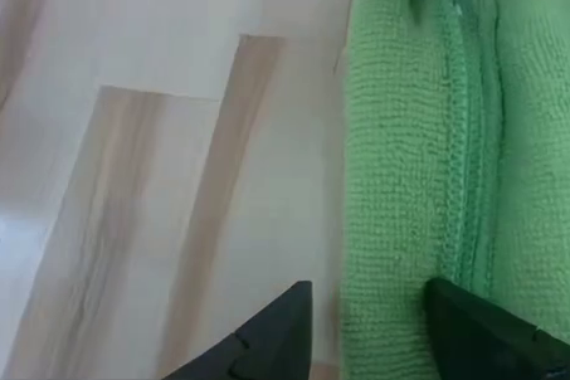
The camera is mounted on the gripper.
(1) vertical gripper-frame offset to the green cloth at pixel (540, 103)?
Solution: up: 47 mm
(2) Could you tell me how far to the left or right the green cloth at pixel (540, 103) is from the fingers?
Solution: right: 47 mm
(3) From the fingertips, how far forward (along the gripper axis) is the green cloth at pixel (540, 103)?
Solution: about 21 mm
